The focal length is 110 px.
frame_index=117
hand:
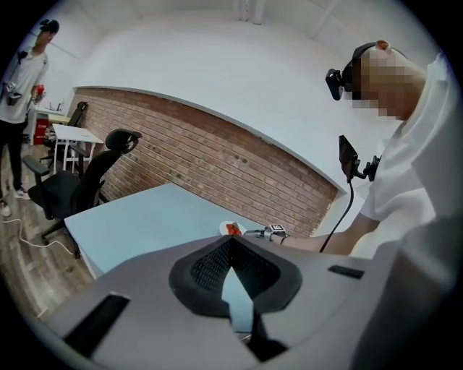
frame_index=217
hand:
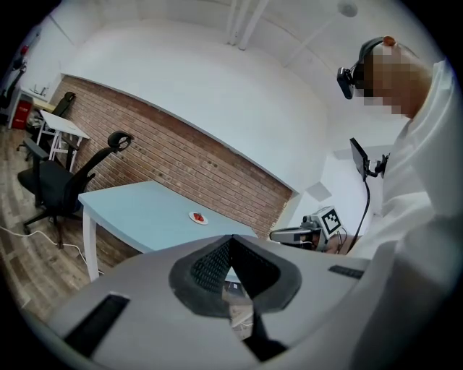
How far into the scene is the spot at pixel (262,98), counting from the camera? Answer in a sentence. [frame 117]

In camera coordinates, the spot at pixel (262,98) has a depth of 0.672 m.

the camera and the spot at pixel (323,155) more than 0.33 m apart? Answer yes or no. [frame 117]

yes

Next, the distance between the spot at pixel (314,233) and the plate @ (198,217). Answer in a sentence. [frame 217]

distance from the spot at pixel (314,233) to the plate @ (198,217) is roughly 0.714 m

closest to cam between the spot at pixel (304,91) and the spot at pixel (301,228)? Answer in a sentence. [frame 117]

The spot at pixel (304,91) and the spot at pixel (301,228) differ in depth, and the closer of them is the spot at pixel (304,91).

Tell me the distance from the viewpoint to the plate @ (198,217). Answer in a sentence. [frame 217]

The depth of the plate @ (198,217) is 0.759 m.

